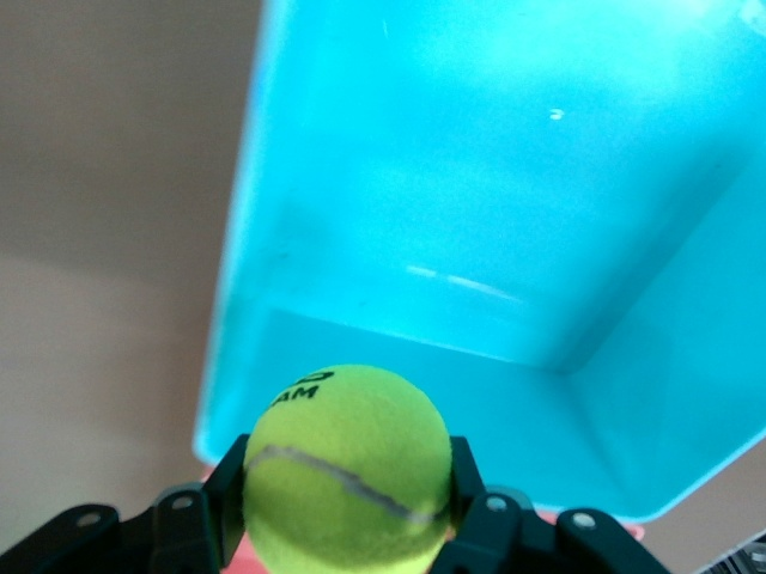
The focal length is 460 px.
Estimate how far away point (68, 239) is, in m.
0.241
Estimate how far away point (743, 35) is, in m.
0.202
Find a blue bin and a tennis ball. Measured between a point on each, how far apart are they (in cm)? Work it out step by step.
Blue bin: at (498, 202), depth: about 24.4 cm
Tennis ball: at (350, 451), depth: about 11.9 cm
Offset in the image plane: about 11.1 cm
Depth offset = 24.4 - 11.9 = 12.5 cm
Straight-line distance = sqrt(offset in the image plane^2 + depth offset^2) = sqrt(11.1^2 + 12.5^2) = 16.7 cm
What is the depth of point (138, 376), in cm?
30.2
